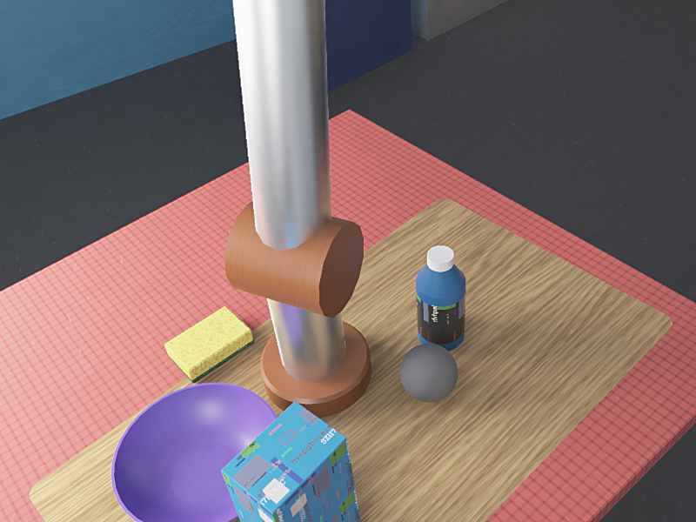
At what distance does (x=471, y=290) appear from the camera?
98.3 centimetres

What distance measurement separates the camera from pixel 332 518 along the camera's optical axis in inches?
27.11

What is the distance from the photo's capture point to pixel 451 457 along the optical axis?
803 mm

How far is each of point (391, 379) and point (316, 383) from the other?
96 millimetres

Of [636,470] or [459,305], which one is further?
[459,305]

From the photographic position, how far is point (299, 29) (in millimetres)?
603

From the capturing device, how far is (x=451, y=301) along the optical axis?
2.795 ft

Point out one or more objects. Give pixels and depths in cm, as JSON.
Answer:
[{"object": "ball", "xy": [428, 372], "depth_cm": 81.5}, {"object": "sponge", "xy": [210, 344], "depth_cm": 92.0}, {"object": "bowl", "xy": [186, 453], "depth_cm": 83.2}, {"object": "bottle", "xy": [440, 300], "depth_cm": 84.9}]

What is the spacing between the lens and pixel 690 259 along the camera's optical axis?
207.2 cm

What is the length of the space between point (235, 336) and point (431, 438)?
0.904ft

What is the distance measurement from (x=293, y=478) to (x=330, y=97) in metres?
2.420

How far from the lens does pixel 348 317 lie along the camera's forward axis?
96.8 centimetres

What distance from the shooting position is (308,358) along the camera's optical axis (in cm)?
82.2

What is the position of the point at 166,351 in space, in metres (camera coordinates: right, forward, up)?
(-0.234, 0.952, -0.117)

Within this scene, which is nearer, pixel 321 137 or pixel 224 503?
pixel 321 137

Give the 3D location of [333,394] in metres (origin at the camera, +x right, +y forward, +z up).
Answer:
(-0.016, 0.835, -0.151)

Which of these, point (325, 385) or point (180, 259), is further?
point (180, 259)

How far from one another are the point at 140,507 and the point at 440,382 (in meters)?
0.343
